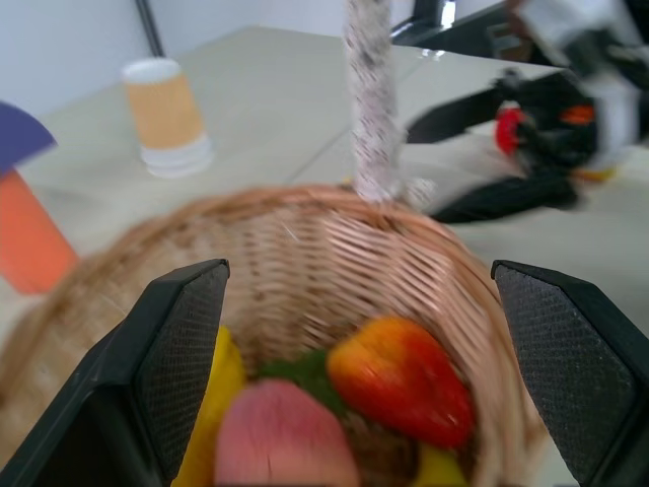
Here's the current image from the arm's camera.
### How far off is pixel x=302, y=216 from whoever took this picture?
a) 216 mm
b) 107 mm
a

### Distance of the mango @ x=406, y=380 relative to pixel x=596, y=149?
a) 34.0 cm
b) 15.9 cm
b

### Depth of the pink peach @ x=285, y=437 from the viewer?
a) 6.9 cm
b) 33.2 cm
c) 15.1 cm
c

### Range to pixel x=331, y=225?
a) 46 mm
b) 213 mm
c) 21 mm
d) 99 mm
b

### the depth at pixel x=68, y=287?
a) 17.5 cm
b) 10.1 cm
a

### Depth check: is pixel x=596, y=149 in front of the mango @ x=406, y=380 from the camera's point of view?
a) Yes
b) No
b

